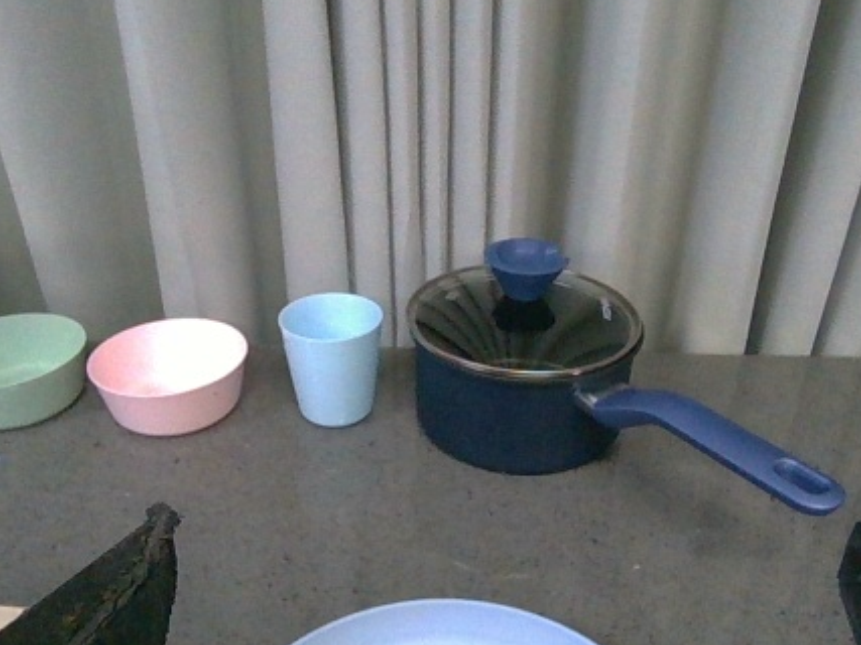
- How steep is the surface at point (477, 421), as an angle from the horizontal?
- 85 degrees
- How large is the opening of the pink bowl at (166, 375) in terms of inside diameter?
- 11.1 cm
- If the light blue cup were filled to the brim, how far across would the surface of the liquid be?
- 8.0 cm
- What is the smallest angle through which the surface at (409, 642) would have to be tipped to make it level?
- 38 degrees
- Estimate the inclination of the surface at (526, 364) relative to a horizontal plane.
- 8 degrees
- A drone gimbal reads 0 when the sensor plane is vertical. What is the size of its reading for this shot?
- 27 degrees
